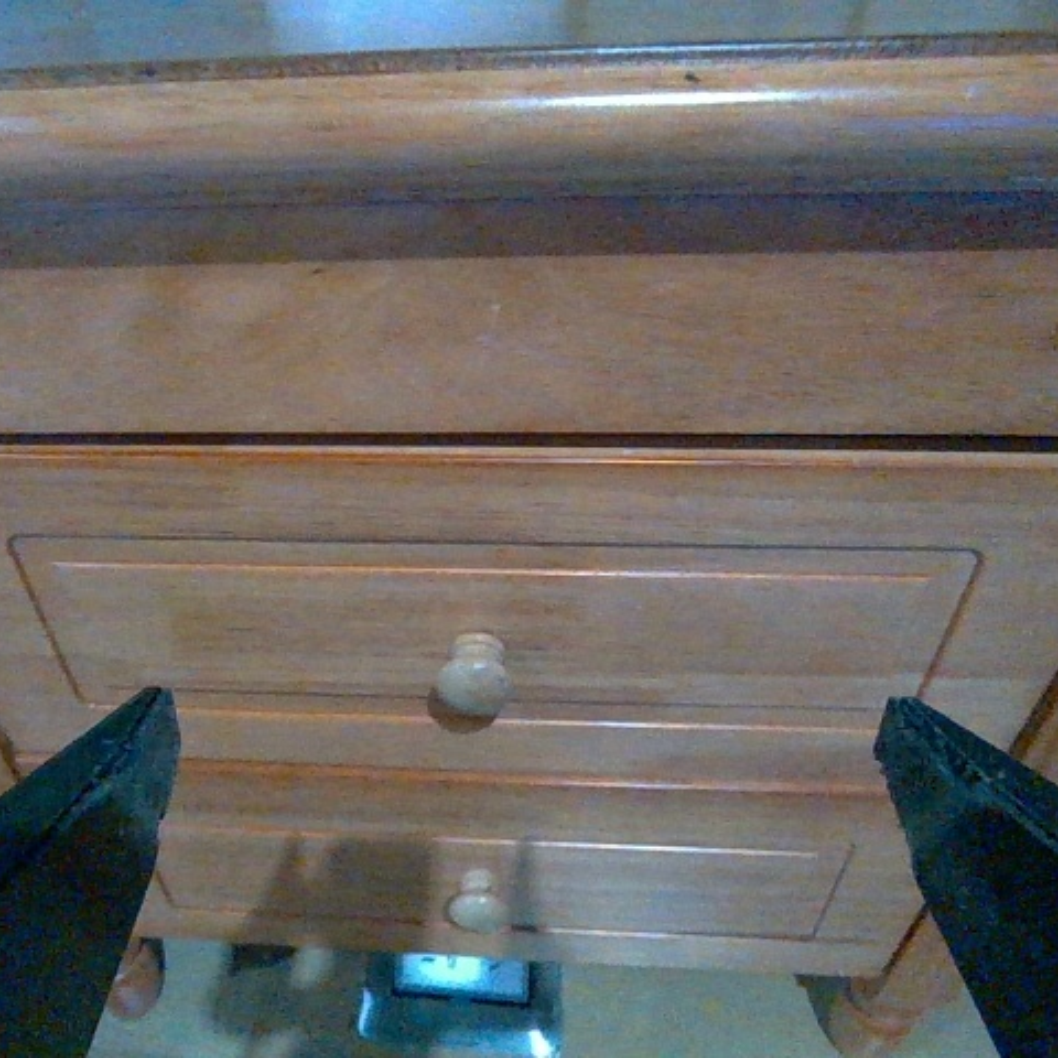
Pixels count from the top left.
How broad is the round knob at pixel (474, 684)? Answer in a sentence. -> The span of the round knob at pixel (474, 684) from edge to edge is 2.1 cm.
